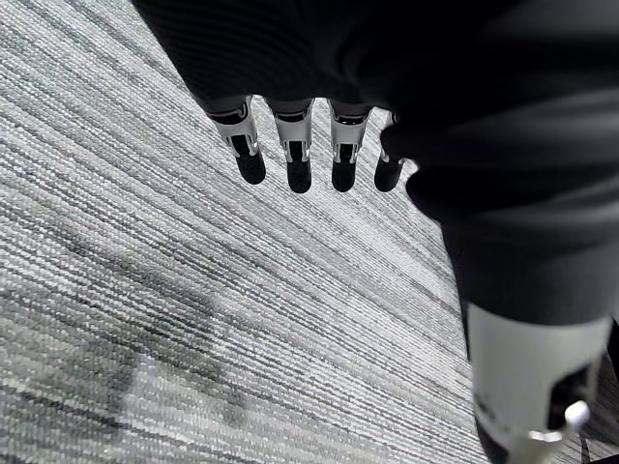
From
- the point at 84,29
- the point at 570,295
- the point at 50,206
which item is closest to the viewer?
the point at 570,295

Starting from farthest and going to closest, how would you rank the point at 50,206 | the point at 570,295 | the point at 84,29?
the point at 84,29, the point at 50,206, the point at 570,295

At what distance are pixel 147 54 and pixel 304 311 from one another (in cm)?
28.7

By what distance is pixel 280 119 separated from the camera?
13.5 cm

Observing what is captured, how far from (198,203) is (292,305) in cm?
12.2

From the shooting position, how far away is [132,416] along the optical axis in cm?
17.9

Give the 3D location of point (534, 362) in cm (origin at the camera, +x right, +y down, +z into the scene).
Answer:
(4.7, 2.4, 6.5)

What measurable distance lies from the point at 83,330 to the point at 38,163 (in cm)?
11.6

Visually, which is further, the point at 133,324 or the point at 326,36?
the point at 133,324

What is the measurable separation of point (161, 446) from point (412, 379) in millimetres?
260

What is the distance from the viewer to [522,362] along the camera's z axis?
6.6cm

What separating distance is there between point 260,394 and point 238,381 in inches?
0.83

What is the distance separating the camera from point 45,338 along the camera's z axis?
0.169 metres

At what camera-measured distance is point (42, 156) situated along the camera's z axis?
20.3 centimetres

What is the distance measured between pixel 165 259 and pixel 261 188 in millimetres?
125

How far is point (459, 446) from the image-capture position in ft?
1.149

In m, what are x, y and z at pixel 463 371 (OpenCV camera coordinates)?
(0.201, 0.167, 0.415)

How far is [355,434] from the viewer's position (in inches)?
10.52

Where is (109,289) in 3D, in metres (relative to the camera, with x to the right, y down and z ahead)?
(-0.134, 0.026, 0.197)

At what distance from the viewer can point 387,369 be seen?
0.324m

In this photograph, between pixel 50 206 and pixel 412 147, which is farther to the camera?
pixel 50 206

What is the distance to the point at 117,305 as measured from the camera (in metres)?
0.196

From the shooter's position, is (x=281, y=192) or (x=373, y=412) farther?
(x=281, y=192)
